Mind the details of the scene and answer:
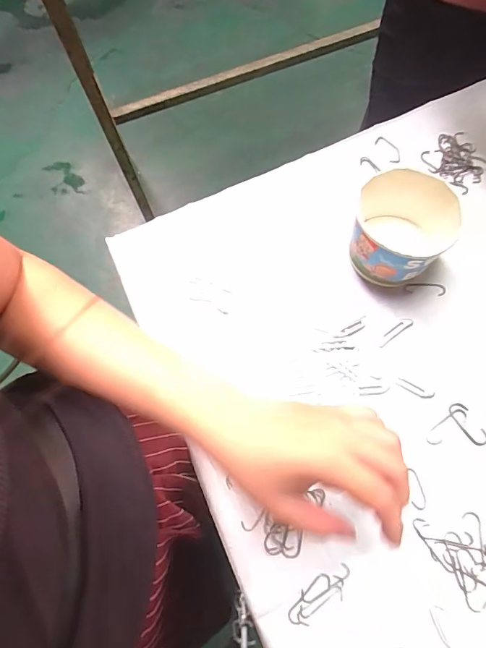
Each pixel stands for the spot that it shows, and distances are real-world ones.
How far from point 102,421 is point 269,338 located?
0.18 meters

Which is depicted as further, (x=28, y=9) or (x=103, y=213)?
(x=28, y=9)

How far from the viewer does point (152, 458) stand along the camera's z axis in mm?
313

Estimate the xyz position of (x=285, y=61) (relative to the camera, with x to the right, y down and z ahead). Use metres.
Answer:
(0.128, -0.796, 1.252)

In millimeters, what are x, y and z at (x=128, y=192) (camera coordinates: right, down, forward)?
(-425, -487, 1535)

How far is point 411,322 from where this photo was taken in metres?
0.41

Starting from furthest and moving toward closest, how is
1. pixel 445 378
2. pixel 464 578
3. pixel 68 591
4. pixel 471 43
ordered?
pixel 471 43, pixel 445 378, pixel 464 578, pixel 68 591

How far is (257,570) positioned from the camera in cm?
33.6

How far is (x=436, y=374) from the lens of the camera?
386mm

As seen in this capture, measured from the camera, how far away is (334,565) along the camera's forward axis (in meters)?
0.34

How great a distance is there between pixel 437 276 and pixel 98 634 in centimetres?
40.4

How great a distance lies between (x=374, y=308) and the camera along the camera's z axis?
1.374 feet

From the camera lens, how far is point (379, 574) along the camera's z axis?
330 mm

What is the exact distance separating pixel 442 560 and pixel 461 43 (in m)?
0.76

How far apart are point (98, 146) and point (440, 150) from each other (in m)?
1.50

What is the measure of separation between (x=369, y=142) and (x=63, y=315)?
40.6cm

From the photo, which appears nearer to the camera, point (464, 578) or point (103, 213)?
point (464, 578)

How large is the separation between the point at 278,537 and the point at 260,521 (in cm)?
1.9

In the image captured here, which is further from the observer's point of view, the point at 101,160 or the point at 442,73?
the point at 101,160

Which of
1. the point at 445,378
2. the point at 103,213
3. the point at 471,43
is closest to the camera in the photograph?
the point at 445,378

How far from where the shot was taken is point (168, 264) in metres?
0.45

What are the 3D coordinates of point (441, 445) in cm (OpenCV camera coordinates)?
(17.4, 10.7, 36.3)

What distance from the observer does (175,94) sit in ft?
3.90
